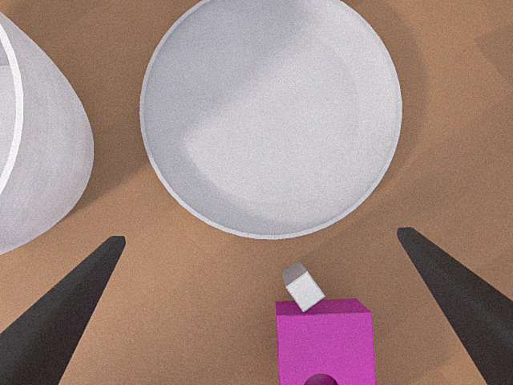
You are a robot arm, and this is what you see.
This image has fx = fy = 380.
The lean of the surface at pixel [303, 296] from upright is 90 deg.
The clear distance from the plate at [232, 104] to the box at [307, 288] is 15 mm.
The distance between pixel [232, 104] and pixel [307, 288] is 127 mm.
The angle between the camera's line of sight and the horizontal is 86 deg.
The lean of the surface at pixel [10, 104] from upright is 90 deg.
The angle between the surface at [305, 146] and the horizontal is 0 deg.
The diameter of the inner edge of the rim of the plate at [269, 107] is 158 mm.
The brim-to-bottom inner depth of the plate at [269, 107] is 11 mm.
